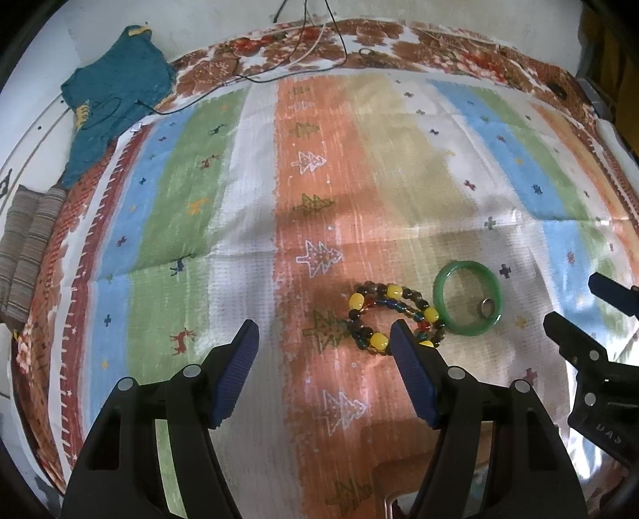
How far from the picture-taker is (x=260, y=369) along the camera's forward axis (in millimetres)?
184

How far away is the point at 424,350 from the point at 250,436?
16.0cm

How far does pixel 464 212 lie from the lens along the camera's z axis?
0.236 metres

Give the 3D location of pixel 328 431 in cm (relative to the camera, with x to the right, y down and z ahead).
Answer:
(0.3, 13.1, 15.9)

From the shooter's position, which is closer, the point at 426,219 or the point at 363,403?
the point at 363,403

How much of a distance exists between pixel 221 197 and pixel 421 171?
0.792 feet

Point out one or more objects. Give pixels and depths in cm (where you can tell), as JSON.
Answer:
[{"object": "small metal ring", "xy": [487, 308]}, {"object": "teal garment", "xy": [116, 92]}, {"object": "striped cloth", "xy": [360, 180], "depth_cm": 26.7}, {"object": "beaded bracelet", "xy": [389, 315]}, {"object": "green bangle", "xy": [468, 296]}, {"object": "striped cushion", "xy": [28, 248]}]

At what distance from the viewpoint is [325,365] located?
0.605 ft

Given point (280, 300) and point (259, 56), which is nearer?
point (280, 300)

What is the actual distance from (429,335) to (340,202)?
16.0 cm

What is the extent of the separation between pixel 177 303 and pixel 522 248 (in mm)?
377

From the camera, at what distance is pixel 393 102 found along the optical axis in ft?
1.111

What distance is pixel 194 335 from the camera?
19.9cm

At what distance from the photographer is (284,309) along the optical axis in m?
0.207

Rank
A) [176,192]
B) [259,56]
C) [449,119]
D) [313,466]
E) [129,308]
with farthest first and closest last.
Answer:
1. [259,56]
2. [449,119]
3. [176,192]
4. [129,308]
5. [313,466]

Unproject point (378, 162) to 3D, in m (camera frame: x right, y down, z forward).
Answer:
(0.066, -0.122, 0.277)

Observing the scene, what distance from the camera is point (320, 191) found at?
0.263 meters

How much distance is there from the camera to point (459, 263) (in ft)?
0.701
